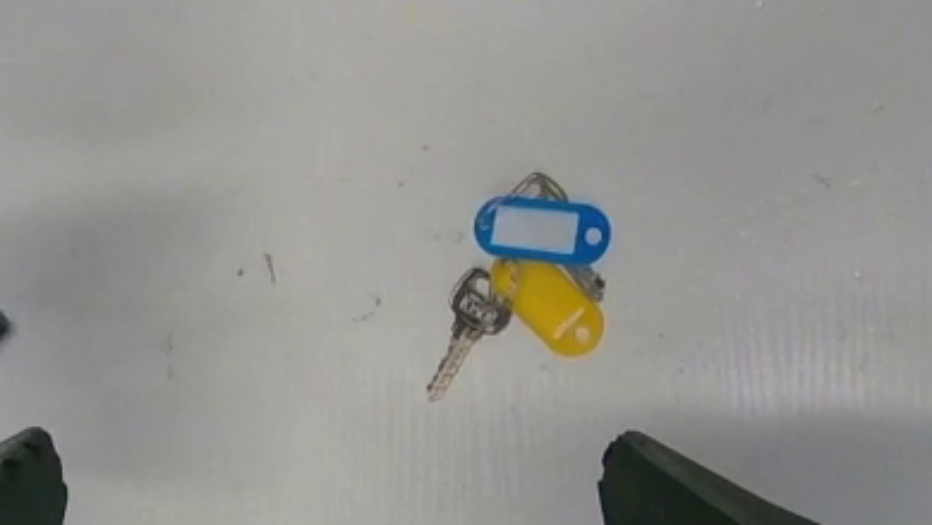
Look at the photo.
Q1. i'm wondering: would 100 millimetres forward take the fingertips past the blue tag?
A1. No.

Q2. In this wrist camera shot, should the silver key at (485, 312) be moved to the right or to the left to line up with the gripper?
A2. Left.

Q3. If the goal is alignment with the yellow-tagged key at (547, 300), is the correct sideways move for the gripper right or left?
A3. Right.

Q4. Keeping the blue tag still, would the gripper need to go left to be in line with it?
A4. No.

